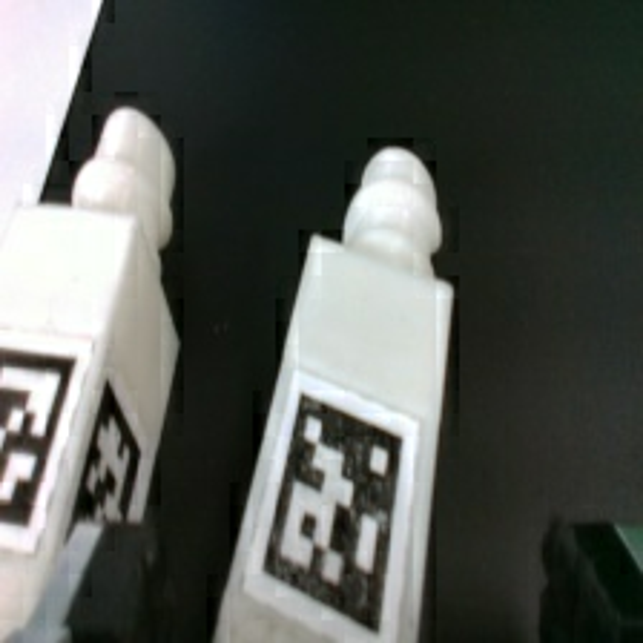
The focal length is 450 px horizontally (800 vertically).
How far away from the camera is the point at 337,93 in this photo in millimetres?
162

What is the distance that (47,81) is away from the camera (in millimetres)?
171

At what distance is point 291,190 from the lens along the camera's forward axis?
0.147 metres

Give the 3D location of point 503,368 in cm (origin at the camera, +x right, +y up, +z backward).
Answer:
(4.8, -0.8, -12.2)

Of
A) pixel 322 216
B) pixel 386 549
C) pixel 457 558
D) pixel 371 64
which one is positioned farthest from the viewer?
pixel 371 64

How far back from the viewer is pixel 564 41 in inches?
6.59

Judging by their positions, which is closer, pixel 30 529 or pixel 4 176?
pixel 30 529

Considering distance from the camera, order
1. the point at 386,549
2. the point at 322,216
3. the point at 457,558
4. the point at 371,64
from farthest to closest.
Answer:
the point at 371,64
the point at 322,216
the point at 457,558
the point at 386,549

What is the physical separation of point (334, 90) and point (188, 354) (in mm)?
76

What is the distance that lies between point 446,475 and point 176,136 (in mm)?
110

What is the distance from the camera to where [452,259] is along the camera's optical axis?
0.442ft

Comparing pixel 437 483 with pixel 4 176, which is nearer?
pixel 437 483

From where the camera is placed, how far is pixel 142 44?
0.176 metres

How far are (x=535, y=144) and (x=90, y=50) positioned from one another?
0.164 meters

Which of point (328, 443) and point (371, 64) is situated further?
point (371, 64)

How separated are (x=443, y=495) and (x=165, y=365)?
0.074 m

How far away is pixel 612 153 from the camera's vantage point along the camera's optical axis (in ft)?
0.483

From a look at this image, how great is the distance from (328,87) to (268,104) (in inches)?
0.87

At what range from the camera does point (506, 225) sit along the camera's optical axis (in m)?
0.139

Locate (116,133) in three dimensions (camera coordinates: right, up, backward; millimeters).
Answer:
(-57, 28, -123)

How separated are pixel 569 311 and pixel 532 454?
3.0cm

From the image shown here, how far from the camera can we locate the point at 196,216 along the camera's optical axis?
0.145 m

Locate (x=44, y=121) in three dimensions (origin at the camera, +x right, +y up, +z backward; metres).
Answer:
(-0.101, 0.039, -0.163)
